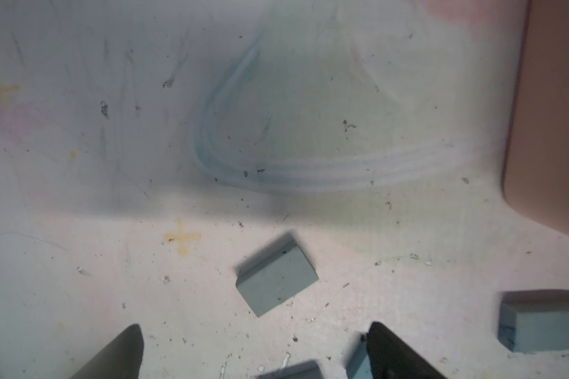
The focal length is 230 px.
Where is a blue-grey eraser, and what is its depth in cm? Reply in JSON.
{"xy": [283, 273], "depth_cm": 13.3}
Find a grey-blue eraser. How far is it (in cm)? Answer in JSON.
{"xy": [358, 368], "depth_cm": 14.0}
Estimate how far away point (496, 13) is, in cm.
11.2
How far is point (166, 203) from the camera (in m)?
0.140
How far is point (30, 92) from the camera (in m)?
0.135
